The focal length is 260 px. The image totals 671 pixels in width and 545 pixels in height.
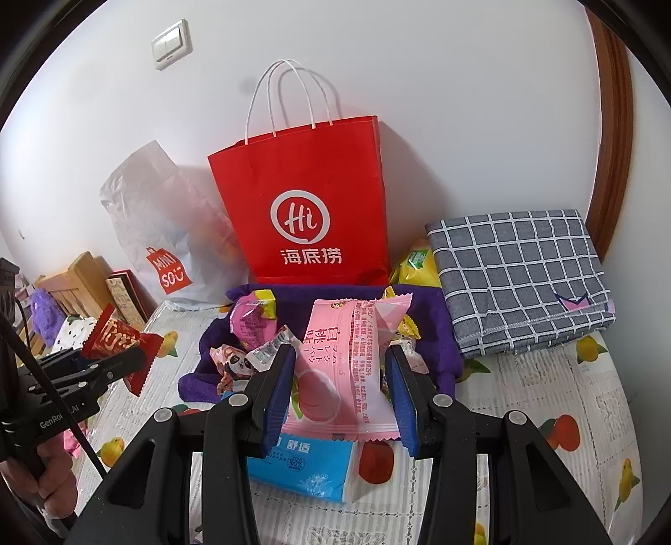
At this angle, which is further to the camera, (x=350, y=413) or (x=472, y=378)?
(x=472, y=378)

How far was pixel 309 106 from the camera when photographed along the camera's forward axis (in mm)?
327

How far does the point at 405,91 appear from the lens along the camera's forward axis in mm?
295

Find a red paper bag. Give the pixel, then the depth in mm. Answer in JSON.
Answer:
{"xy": [306, 201], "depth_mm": 322}

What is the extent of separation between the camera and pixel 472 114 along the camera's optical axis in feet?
0.98

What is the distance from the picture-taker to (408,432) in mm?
70

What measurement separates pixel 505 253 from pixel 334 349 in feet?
1.24

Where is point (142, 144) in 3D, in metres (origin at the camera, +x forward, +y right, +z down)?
(0.365, -0.421, -0.299)

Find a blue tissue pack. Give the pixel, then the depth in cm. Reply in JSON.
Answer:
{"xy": [306, 465], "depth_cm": 18.3}

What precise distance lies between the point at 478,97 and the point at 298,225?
0.35m

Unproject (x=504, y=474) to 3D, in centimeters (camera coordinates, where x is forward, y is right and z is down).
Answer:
(4.6, 4.5, 5.2)

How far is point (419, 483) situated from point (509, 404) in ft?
0.46

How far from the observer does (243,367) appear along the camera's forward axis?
0.30 meters

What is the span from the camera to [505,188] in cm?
36.5

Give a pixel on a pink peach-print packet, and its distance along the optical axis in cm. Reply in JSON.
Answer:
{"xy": [344, 369], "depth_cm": 9.8}

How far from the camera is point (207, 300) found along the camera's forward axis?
0.44m

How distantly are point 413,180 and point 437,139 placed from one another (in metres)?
0.08

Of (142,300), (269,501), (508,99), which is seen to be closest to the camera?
(269,501)

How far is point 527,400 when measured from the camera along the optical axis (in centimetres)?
23.4

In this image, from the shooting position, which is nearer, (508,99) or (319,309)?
(319,309)
